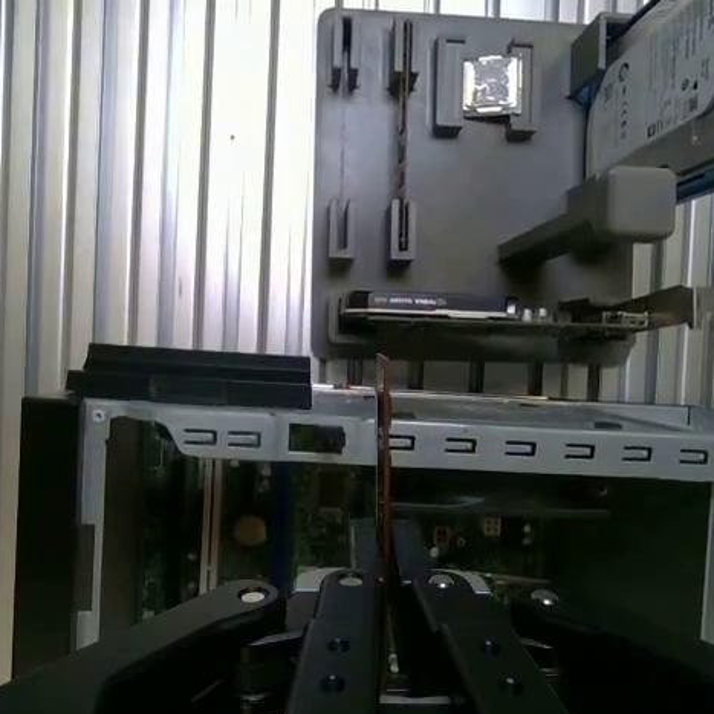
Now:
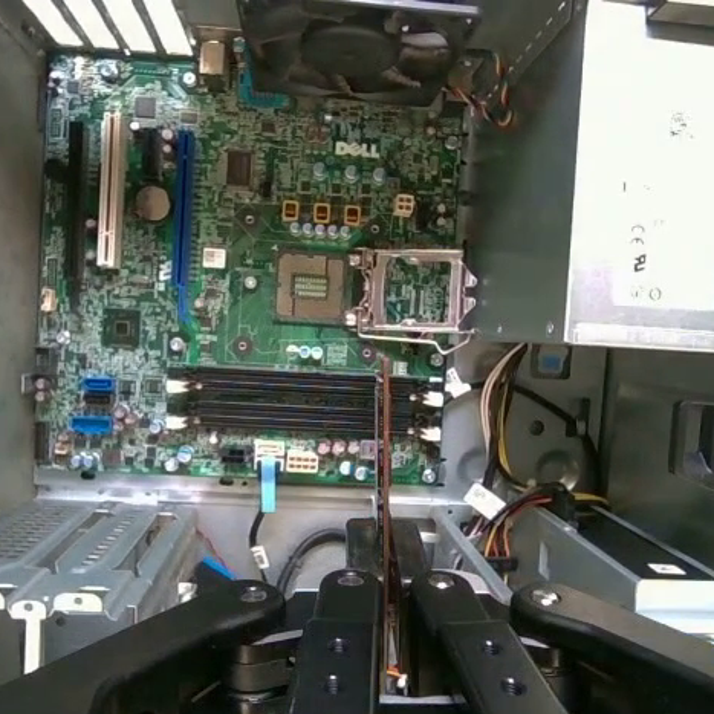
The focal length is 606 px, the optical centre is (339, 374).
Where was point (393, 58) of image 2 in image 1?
hidden
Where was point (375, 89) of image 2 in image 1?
hidden
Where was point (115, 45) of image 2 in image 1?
hidden
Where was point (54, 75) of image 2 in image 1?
hidden
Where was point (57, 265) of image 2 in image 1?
[157, 588]
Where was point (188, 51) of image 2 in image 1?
hidden
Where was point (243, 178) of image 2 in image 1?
[336, 499]
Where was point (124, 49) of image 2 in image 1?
hidden
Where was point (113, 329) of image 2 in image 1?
hidden
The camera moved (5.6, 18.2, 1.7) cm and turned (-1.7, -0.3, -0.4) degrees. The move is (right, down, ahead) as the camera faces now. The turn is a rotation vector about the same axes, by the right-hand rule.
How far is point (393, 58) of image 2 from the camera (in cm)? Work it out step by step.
In image 1: hidden, so can't triangulate
Depth ≈ 26.6 cm
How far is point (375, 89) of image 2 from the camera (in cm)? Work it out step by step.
In image 1: hidden, so can't triangulate
Depth ≈ 30.1 cm
